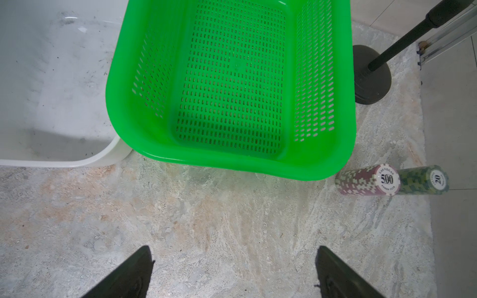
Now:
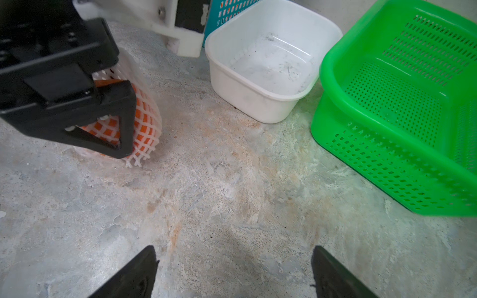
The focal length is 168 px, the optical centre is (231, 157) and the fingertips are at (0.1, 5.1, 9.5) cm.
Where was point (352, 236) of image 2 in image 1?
[235, 216]
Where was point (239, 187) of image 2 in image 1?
[125, 247]
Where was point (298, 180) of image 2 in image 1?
[176, 200]
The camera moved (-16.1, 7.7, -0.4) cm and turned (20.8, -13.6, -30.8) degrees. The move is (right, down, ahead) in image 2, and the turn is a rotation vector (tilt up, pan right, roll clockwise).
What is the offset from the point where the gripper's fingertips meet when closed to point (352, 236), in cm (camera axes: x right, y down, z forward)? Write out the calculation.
Match in image 1: (235, 216)
Lens distortion: small
Corrected for the turn = (235, 216) rotated by (-20.8, 13.6, 30.8) degrees = (222, 300)
Parallax in x = 222 − 352 = -130 px
Pixels from centre = 222 − 231 = -9 px
Depth = (focal length × move right − pixels from centre × move ahead) ÷ parallax = (168 × (-16.1) − (-9) × (-0.4)) ÷ (-130) = (-2704.8 − 3.6) ÷ (-130) = -2708.4 ÷ (-130) = 20.8 cm
Right of the camera ≈ 15.1 cm
Down from the camera ≈ 9.1 cm
From the fingertips = (right, down, depth) − fingertips = (15.1, 9.1, 20.8) − (0.1, 5.1, 9.5) = (15.0, 4.0, 11.3) cm
Between the fingers? no
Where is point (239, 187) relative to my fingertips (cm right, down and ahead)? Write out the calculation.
Match in image 1: (125, 247)
Lens distortion: small
Corrected for the turn = (125, 247) rotated by (-20.8, 13.6, 30.8) degrees = (110, 251)
Parallax in x = 110 − 239 = -129 px
Pixels from centre = 110 − 231 = -121 px
Depth = (focal length × move right − pixels from centre × move ahead) ÷ parallax = (168 × (-16.1) − (-121) × (-0.4)) ÷ (-129) = (-2704.8 − 48.4) ÷ (-129) = -2753.2 ÷ (-129) = 21.3 cm
Right of the camera ≈ 1.0 cm
Down from the camera ≈ 3.5 cm
From the fingertips = (right, down, depth) − fingertips = (1.0, 3.5, 21.3) − (0.1, 5.1, 9.5) = (0.9, -1.6, 11.8) cm
Between the fingers? no
